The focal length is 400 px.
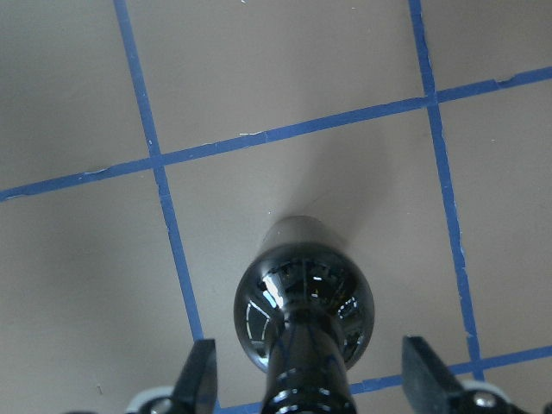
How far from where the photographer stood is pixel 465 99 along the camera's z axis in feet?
1.103

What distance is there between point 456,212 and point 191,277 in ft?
0.788

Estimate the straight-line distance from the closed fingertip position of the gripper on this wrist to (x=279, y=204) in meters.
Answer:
0.200

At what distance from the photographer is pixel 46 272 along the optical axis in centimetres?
36.4

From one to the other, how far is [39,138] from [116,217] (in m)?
0.097

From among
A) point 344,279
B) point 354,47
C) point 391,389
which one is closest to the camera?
point 344,279

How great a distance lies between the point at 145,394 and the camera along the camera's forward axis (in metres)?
0.372

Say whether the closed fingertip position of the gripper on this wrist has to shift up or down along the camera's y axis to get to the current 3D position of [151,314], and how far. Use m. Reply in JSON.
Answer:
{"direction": "down", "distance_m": 0.040}

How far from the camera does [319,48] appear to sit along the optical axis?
1.104 feet

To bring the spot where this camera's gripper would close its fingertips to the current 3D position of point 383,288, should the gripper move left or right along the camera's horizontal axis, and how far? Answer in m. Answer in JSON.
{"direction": "right", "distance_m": 0.080}

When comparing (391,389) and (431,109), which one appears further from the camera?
(391,389)

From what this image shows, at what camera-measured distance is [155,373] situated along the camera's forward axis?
1.211 feet

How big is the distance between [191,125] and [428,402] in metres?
0.286

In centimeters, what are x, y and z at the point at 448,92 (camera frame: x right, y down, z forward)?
(14.1, -9.4, 33.6)

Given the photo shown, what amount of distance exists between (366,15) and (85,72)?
0.245 meters

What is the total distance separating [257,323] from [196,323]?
195 mm

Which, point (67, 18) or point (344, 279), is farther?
point (67, 18)

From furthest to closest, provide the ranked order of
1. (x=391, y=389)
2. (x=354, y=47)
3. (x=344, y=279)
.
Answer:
(x=391, y=389) > (x=354, y=47) > (x=344, y=279)

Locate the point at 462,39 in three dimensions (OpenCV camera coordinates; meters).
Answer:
(0.152, -0.138, 0.332)

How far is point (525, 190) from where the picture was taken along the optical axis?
342 mm

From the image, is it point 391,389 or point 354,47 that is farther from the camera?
point 391,389

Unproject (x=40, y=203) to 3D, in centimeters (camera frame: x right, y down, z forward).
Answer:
(-21.7, -0.1, 35.8)

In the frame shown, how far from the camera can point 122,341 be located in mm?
367

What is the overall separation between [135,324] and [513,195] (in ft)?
1.163

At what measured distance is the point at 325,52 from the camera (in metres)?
0.337

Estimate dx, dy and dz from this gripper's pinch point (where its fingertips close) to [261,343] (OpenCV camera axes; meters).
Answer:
(-0.020, 0.005, 0.026)

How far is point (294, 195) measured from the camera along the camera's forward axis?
0.349 m
